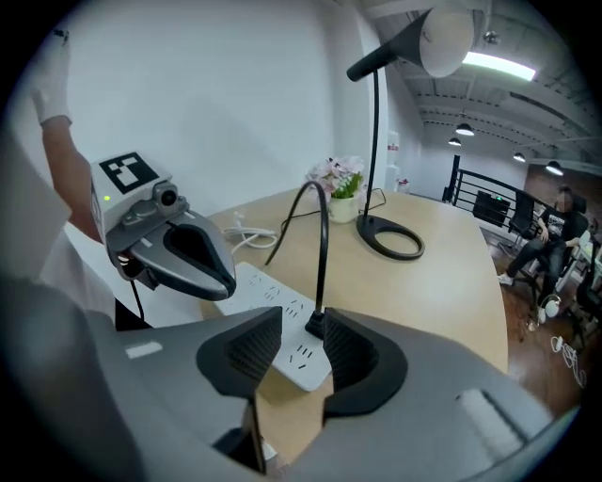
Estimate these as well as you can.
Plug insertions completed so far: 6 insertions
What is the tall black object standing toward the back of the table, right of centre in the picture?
A desk lamp
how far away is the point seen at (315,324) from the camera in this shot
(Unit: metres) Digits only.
0.150
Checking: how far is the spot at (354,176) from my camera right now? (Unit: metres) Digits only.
0.358
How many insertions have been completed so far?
6 insertions
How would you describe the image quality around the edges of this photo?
The wide fisheye view is distorted and fades to black at the corners.
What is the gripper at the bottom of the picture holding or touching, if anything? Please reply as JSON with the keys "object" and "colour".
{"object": "plug with a cable", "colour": "black"}
